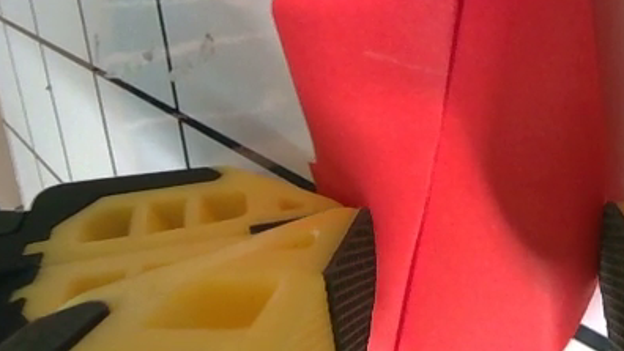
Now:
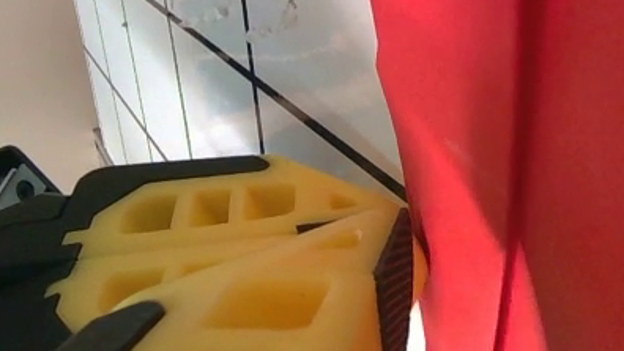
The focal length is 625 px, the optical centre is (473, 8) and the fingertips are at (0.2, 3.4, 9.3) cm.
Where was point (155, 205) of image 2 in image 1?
[112, 215]
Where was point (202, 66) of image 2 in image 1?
[128, 114]
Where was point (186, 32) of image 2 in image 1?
[112, 83]
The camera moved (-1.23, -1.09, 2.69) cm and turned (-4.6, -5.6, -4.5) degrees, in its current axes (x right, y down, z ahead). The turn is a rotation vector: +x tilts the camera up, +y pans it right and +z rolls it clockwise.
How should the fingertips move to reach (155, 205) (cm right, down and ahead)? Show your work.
In image 1: (112, 215)
Lens distortion: small
Without the rotation = (112, 215) rotated by (4.6, 5.6, 4.5) degrees = (184, 128)
Shift in y = 128 - 205 = -77 px
Pixels from centre = 128 - 8 = 120 px
Depth = (focal length * move down - pixels from centre * move ahead) / shift = (625 * (-1.09) - 120 * 2.69) / (-77) = (-681.25 - 322.8) / (-77) = -1004.05 / (-77) = 13.0 cm
Right of the camera = (x - centre x) * depth / focal length = (155 - 473) * 13.0 / 625 = -6.6 cm
Down from the camera = (y - centre y) * depth / focal length = (205 - 8) * 13.0 / 625 = 4.1 cm
Offset = (right, down, depth) - fingertips = (-6.6, 4.1, 13.0) - (0.2, 3.4, 9.3) = (-6.8, 0.7, 3.7) cm
Between the fingers? no
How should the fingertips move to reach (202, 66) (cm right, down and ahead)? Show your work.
In image 1: (128, 114)
Lens distortion: small
Without the rotation = (128, 114) rotated by (4.6, 5.6, 4.5) degrees = (201, 36)
Shift in y = 36 - 66 = -30 px
Pixels from centre = 36 - 8 = 28 px
Depth = (focal length * move down - pixels from centre * move ahead) / shift = (625 * (-1.09) - 28 * 2.69) / (-30) = (-681.25 - 75.32) / (-30) = -756.57 / (-30) = 25.2 cm
Right of the camera = (x - centre x) * depth / focal length = (202 - 473) * 25.2 / 625 = -10.9 cm
Down from the camera = (y - centre y) * depth / focal length = (66 - 8) * 25.2 / 625 = 2.3 cm
Offset = (right, down, depth) - fingertips = (-10.9, 2.3, 25.2) - (0.2, 3.4, 9.3) = (-11.1, -1.1, 15.9) cm
Between the fingers? no
